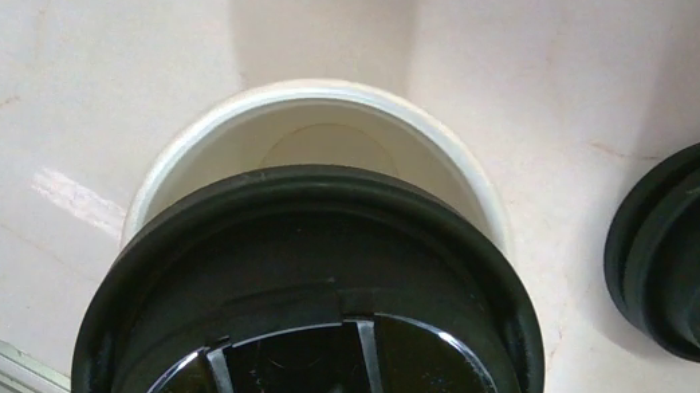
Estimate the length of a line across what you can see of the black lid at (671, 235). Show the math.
Physical span ≈ 7.7 cm
Endpoints: (671, 156), (671, 352)
Apparent span = 352 − 156 = 196 px
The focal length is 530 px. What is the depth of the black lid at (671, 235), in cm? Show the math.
Distance from the camera = focal length × physical span / apparent span = 530 × 7.7 / 196 = 20.8 cm
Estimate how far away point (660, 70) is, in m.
0.20
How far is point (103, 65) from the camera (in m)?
0.21
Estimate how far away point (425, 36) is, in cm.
19.9
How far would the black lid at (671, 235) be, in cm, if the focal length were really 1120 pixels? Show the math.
Distance from the camera = focal length × physical span / apparent span = 1120 × 7.7 / 196 = 44.0 cm
